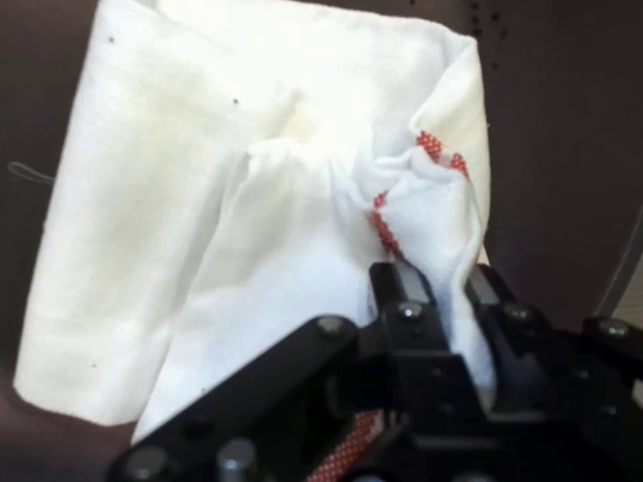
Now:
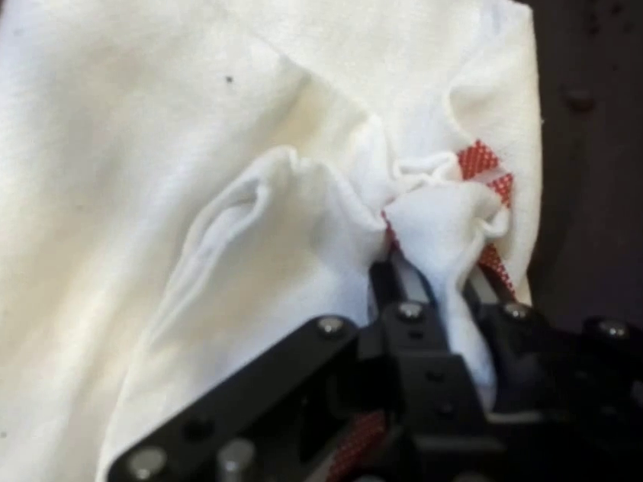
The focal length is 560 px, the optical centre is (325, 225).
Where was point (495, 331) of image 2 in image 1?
on the gripper
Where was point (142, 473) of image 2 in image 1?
on the gripper
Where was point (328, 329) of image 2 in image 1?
on the gripper
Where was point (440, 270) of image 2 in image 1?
moved
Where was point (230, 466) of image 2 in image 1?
on the gripper
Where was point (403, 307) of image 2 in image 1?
on the gripper
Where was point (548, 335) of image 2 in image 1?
on the gripper
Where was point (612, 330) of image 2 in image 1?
on the gripper
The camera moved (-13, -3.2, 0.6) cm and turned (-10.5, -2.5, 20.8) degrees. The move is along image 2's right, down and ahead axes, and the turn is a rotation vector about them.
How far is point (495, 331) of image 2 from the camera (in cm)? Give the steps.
Same point in image 1: it moves with the camera, so can't triangulate
Depth: about 12.4 cm
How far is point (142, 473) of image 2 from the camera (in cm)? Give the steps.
Same point in image 1: it moves with the camera, so can't triangulate
Depth: about 8.2 cm
